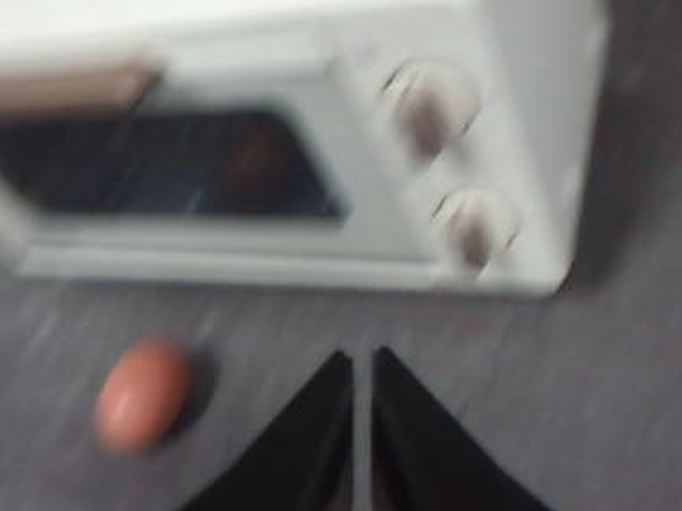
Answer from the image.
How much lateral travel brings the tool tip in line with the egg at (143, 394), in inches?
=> left by 4.4
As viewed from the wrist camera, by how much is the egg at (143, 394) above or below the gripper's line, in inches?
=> down by 7.2
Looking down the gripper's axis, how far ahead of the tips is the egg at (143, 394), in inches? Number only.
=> 9.7
